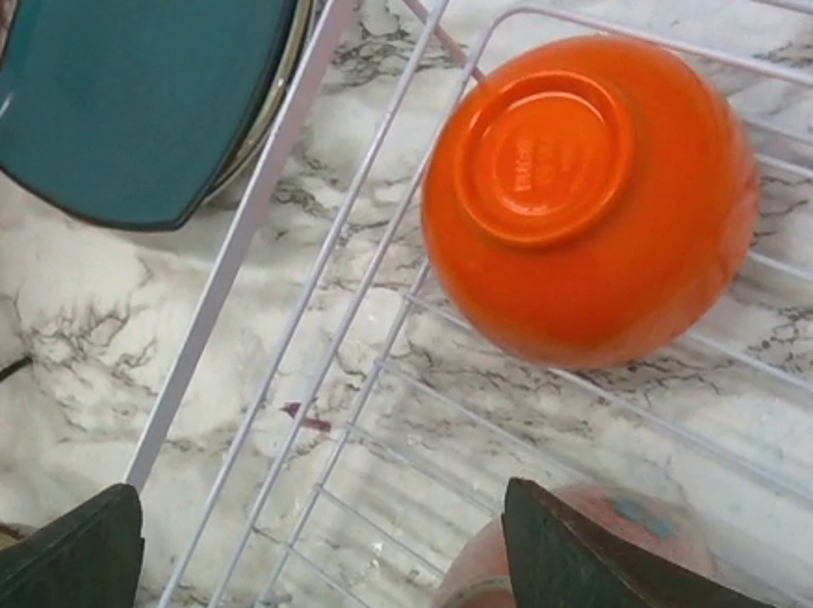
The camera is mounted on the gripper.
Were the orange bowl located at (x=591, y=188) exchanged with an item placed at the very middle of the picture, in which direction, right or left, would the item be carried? right
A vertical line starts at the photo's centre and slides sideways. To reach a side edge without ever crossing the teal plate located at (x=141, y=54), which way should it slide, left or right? right
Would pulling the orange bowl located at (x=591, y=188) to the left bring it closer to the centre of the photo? yes
